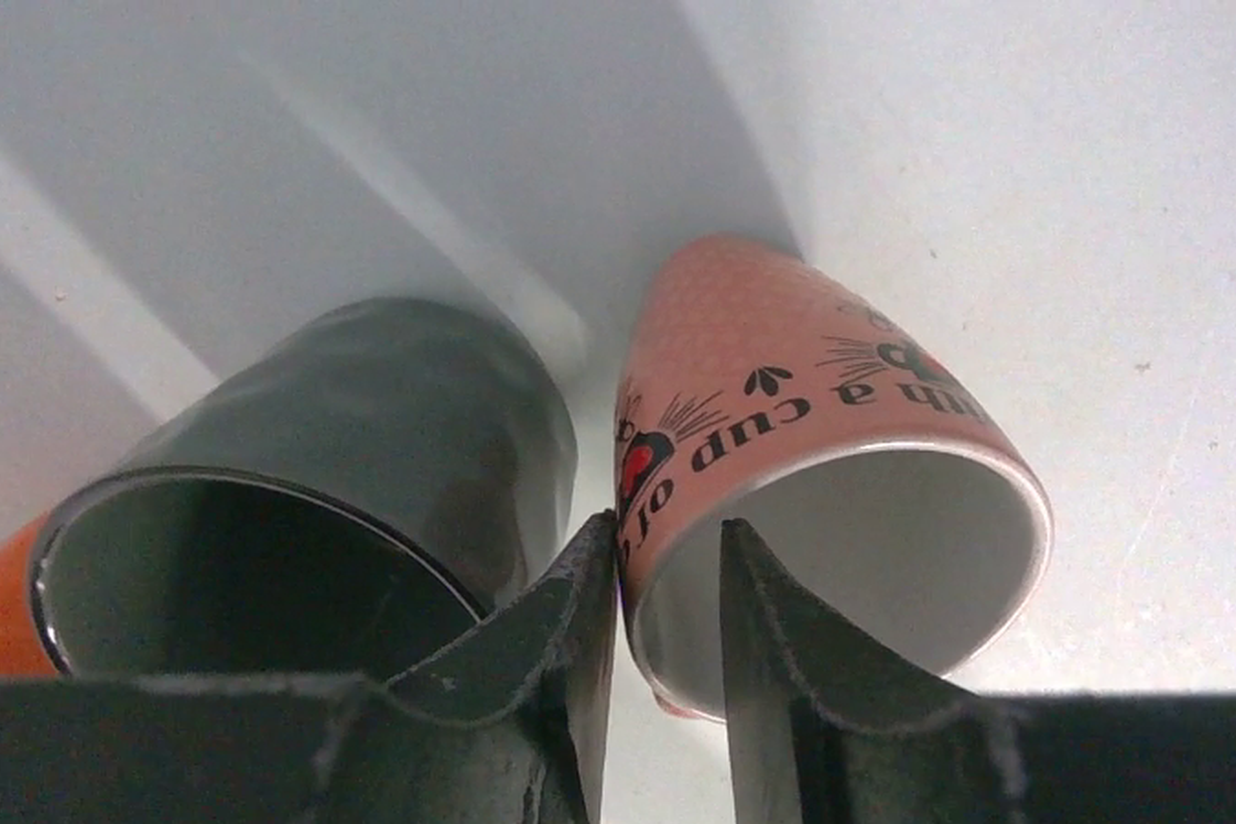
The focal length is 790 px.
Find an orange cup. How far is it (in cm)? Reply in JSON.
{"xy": [802, 429], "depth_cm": 11.5}
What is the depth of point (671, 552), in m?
0.12
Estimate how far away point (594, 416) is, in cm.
21.5
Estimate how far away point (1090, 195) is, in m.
0.18
